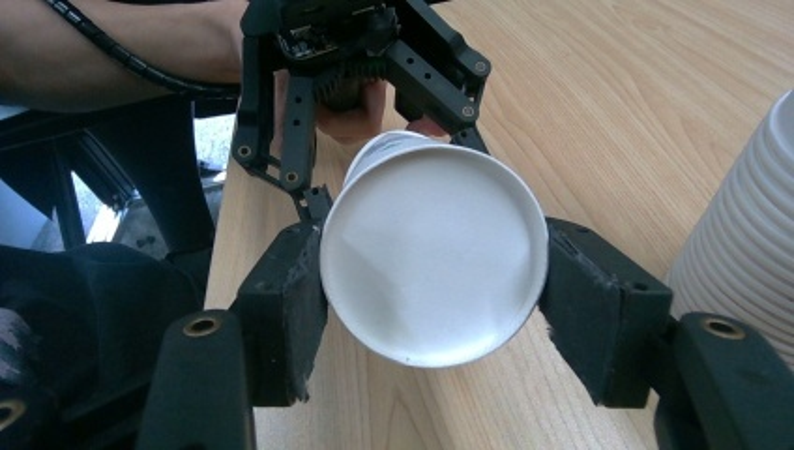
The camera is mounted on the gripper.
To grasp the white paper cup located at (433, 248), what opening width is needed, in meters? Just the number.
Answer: 0.050
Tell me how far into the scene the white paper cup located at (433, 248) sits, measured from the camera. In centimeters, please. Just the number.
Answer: 9.2
